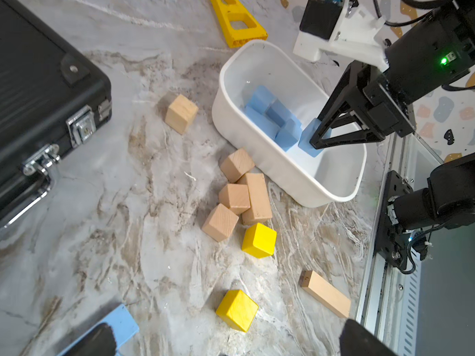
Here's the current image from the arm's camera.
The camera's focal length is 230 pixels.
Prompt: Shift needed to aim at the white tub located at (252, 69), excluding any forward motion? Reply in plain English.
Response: Lining up the fingers on the white tub means moving them 4 cm right and 10 cm up.

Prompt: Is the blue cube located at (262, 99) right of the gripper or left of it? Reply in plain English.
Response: To bring the tool in line with the blue cube located at (262, 99), nudge it right.

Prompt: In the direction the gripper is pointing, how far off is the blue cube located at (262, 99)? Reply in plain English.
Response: The axial distance from the jaws to the blue cube located at (262, 99) is 33 cm.

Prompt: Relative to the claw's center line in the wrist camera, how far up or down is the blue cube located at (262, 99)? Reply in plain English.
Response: To line the gripper up with the blue cube located at (262, 99) in its own frame, it must move 6 cm up.

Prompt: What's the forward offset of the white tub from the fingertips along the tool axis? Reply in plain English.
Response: The gripper's remaining advance to be level with the white tub is 36 cm.

